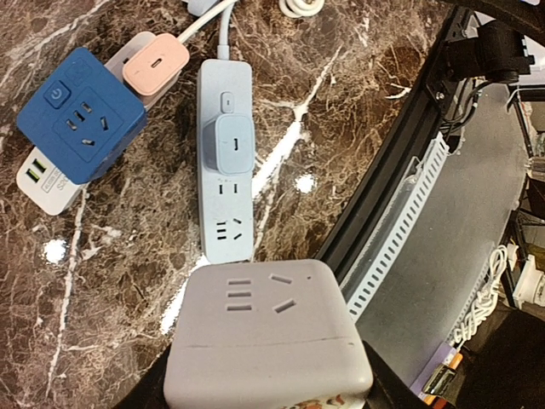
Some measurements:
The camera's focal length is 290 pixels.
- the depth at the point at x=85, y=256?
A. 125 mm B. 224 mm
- B
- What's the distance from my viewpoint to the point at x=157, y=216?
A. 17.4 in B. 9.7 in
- B
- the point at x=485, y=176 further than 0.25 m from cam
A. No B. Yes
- B
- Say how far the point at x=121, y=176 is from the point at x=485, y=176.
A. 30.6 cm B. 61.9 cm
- B
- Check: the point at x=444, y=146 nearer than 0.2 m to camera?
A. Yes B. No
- B
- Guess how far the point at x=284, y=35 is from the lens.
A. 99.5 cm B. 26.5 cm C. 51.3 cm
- B
